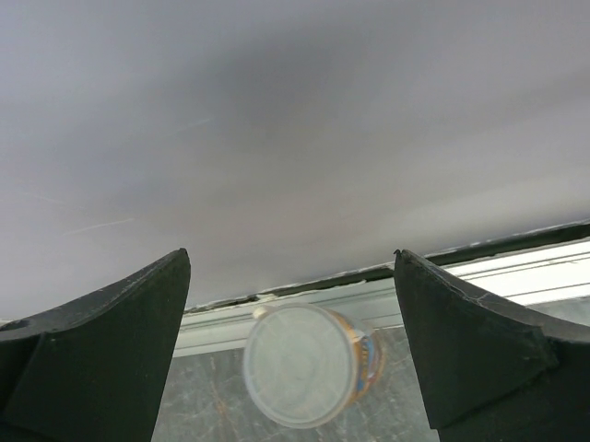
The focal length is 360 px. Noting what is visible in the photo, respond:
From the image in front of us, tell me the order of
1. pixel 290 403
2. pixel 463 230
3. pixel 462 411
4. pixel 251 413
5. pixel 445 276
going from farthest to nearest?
pixel 251 413 → pixel 463 230 → pixel 290 403 → pixel 445 276 → pixel 462 411

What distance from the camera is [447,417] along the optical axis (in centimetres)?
10.0

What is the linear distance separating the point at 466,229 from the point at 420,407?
0.156 metres

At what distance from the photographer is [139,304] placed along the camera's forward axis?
0.102 meters

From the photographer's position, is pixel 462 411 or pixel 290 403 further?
pixel 290 403

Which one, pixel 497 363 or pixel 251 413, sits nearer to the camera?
pixel 497 363

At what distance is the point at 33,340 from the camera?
0.062 metres

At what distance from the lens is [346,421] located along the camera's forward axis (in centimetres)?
31.1

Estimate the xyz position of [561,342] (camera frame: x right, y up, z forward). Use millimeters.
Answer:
(44, -20, 59)

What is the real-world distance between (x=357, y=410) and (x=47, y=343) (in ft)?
0.986

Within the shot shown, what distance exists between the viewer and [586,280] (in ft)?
1.034

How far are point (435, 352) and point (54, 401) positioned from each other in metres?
0.096

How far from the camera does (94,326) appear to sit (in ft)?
0.259

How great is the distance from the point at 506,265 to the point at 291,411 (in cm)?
26.3

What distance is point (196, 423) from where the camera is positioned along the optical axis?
0.357 meters

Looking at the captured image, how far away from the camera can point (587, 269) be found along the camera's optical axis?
0.320 metres

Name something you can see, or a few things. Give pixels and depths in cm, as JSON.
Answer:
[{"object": "pale lid", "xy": [304, 373], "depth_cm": 19.5}]

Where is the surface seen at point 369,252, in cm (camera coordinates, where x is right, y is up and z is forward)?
(6.9, -2.9, 33.6)
